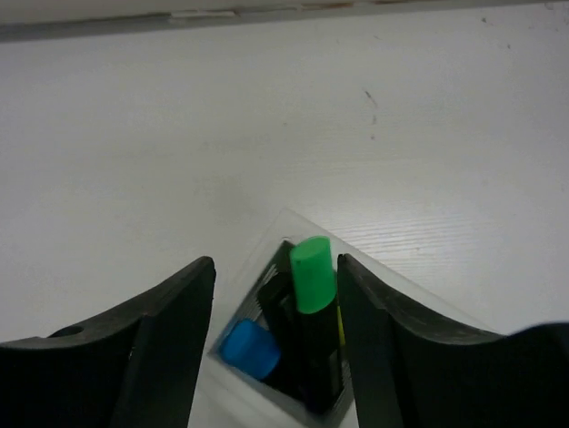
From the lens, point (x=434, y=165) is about 35.6 centimeters away.
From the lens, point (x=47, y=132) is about 39.3 centimeters away.
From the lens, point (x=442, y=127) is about 37.1 centimeters away.
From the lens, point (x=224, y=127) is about 38.3 centimeters away.
